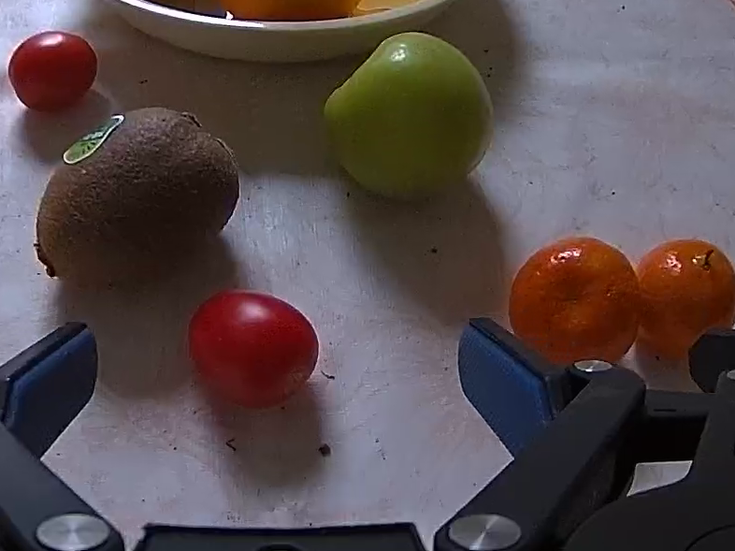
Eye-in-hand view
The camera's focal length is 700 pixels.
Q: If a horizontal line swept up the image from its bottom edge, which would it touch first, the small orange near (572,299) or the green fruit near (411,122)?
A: the small orange
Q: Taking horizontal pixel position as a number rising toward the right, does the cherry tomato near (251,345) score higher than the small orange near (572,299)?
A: no
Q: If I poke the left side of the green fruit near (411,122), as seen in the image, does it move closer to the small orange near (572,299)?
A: yes
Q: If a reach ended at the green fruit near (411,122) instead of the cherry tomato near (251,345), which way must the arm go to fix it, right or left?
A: left
